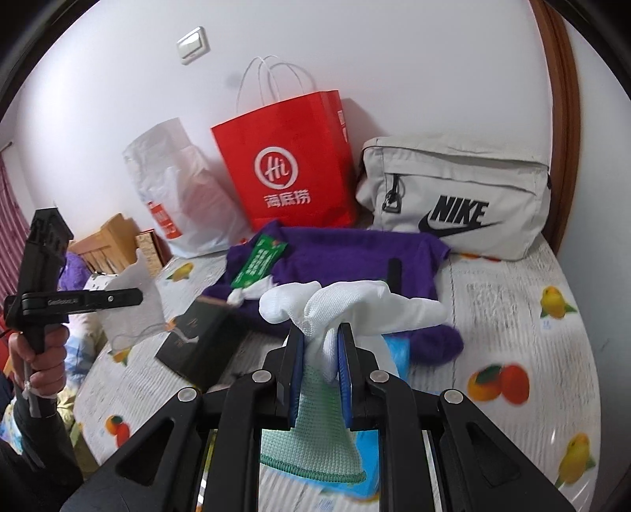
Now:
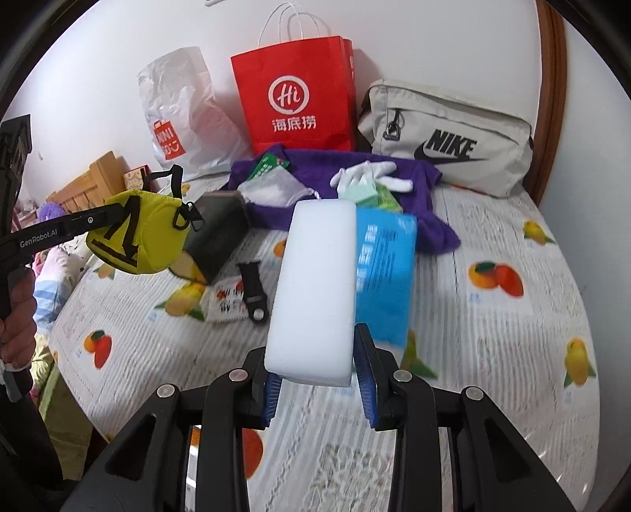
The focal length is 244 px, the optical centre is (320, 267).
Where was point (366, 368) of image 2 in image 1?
on the gripper
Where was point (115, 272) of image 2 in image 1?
[128, 359]
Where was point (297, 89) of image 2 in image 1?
[284, 161]
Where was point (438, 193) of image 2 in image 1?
[446, 274]
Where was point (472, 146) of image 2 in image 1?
[484, 209]
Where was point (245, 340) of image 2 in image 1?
hidden
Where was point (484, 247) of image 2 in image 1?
[492, 343]
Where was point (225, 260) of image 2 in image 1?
[223, 370]
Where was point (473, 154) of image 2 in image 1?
[485, 219]
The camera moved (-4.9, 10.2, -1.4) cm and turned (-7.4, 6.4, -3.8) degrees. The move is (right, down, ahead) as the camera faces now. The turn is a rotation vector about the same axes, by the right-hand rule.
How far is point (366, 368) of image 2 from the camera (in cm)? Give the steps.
In image 1: it moves with the camera, so can't triangulate
Estimated depth: about 8.2 cm
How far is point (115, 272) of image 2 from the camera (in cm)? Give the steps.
In image 1: (128, 359)
Lens distortion: too large to triangulate
Estimated depth: about 32.7 cm
